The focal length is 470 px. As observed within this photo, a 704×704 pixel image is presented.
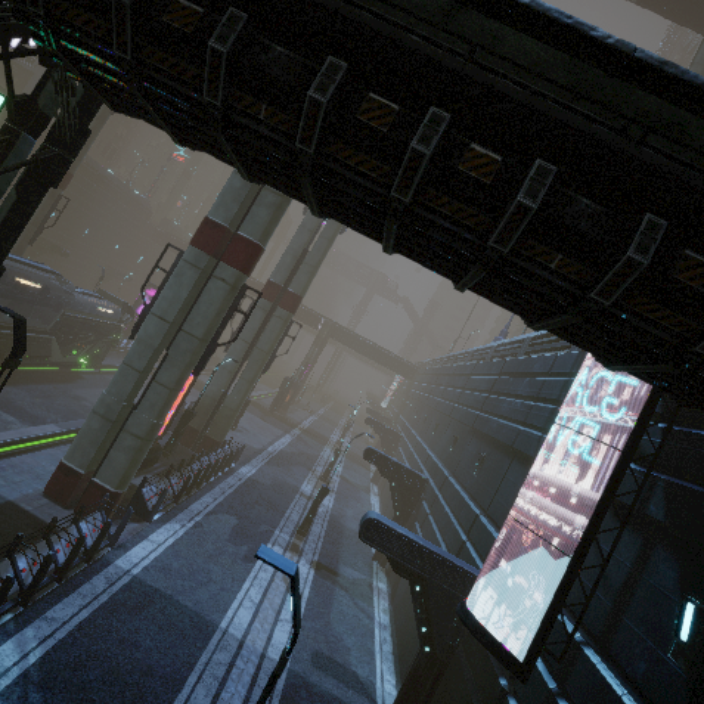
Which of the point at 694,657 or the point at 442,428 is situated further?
the point at 442,428

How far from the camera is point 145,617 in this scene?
499 inches

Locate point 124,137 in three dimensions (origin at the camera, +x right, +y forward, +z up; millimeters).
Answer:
(-30554, 62188, 28922)

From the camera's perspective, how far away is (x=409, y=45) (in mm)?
5110

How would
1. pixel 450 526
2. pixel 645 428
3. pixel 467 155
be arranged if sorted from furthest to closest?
pixel 450 526
pixel 645 428
pixel 467 155

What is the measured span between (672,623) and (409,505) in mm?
18119

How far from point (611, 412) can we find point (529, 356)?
9.38 metres

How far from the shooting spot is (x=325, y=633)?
53.5ft

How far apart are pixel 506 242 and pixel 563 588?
6789 millimetres

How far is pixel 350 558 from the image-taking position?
23545 millimetres

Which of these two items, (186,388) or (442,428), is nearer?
(186,388)

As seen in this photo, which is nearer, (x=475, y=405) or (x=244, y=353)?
(x=475, y=405)

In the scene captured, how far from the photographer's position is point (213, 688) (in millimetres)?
11709

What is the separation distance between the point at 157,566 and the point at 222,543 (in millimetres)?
3600

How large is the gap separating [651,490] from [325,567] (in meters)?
15.8

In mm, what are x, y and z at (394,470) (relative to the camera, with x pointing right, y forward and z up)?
(2229, 24866, -6026)

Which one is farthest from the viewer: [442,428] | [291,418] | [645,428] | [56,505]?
[291,418]

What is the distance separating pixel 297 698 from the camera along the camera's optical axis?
504 inches

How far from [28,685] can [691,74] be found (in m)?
13.8

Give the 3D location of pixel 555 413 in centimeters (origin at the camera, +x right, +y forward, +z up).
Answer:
(595, 1384, -177)

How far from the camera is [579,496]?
11.0 m

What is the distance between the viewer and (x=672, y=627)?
702 centimetres

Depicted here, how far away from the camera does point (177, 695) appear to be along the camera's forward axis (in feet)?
36.0
